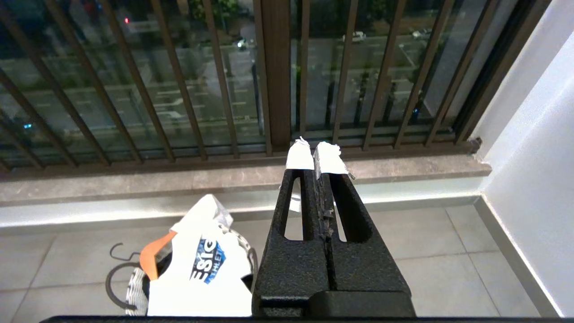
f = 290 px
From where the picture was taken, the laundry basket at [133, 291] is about 827 mm away.
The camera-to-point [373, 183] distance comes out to 1211 mm.
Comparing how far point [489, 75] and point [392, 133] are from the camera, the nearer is point [489, 75].
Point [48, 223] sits 1244 mm from the camera.
